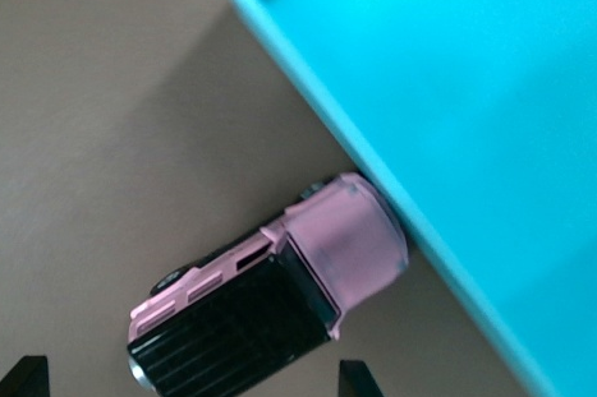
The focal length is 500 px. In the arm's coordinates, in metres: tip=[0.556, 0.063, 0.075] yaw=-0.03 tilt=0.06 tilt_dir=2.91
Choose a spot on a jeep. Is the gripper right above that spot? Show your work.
Jeep: at (266, 309)
Where the gripper would land: (207, 333)
Gap right in the picture: about 0.023 m
Gap up in the picture: about 0.010 m
Picture right, in the arm's axes = (cos(yaw), sin(yaw)) = (cos(-0.03), sin(-0.03)) = (1.000, -0.030)
Picture up, in the arm's axes = (-sin(yaw), cos(yaw)) = (0.030, 1.000)
Move = gap right * picture right + gap up * picture up = 0.023 * (1.000, -0.030) + 0.010 * (0.030, 1.000) = (0.023, 0.009) m
Target = tip + move = (0.556, 0.063) + (0.023, 0.009) = (0.579, 0.072) m
Length of the move = sqrt(0.023^2 + 0.009^2) = 0.025 m
Lined up (within 0.02 m)? 0.025 >= 0.02, so no
